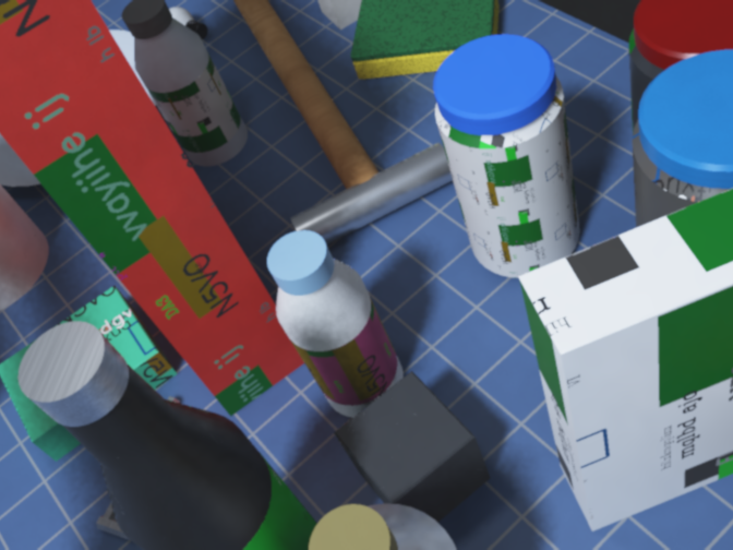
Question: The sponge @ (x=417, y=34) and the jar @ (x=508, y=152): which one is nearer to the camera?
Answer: the jar

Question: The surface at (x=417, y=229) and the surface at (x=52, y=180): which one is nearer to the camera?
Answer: the surface at (x=52, y=180)

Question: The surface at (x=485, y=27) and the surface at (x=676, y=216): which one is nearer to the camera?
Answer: the surface at (x=676, y=216)

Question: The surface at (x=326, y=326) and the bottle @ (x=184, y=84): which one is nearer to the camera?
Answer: the surface at (x=326, y=326)

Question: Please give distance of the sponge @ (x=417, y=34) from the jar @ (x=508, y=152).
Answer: roughly 24.6 cm

